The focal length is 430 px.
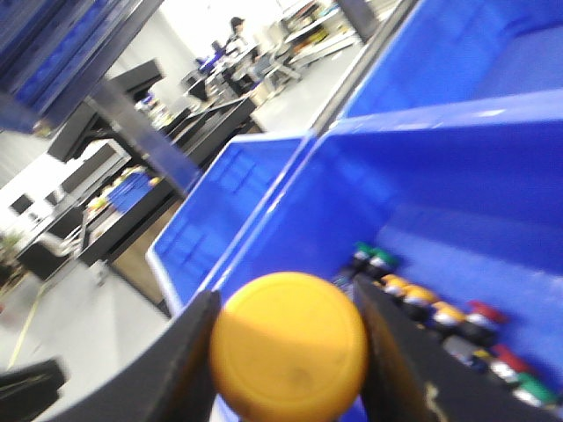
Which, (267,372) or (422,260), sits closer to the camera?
(267,372)

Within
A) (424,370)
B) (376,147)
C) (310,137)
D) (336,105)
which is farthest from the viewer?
(336,105)

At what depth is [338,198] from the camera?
23.46 inches

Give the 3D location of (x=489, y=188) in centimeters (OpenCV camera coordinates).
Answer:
(21.2, -1.2, 43.8)

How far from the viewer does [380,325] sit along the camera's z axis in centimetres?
9.1

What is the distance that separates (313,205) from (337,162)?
6.8cm

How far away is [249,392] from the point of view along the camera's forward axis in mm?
94

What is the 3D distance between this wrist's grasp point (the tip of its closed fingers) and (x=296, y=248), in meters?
0.464

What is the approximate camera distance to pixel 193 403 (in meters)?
0.085

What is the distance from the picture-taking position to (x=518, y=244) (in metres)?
0.451

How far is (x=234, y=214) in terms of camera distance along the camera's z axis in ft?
3.297

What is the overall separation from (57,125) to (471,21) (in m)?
0.739

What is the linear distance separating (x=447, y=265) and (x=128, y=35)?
72.2cm

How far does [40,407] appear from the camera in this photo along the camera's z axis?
0.293m

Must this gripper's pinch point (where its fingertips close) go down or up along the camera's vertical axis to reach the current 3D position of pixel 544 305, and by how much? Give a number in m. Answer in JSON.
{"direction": "down", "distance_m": 0.062}

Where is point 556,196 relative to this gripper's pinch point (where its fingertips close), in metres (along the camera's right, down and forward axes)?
(0.237, -0.036, 0.261)

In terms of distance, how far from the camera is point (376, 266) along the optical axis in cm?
54.7

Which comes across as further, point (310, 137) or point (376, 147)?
point (310, 137)

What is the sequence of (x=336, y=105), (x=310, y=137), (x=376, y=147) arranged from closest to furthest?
(x=376, y=147)
(x=310, y=137)
(x=336, y=105)

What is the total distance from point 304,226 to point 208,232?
45.5 centimetres

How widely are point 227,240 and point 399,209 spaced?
48.7 centimetres

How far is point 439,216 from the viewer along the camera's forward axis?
56.0 cm

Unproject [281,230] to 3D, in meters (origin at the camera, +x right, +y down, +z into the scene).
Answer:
(0.003, 0.039, 0.567)

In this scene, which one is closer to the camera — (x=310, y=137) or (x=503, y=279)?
(x=503, y=279)

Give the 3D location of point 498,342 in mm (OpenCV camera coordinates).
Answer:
(201, 130, 400)

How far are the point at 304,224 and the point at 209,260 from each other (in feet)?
1.542

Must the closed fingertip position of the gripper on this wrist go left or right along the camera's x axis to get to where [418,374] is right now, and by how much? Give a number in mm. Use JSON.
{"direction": "right", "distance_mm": 20}
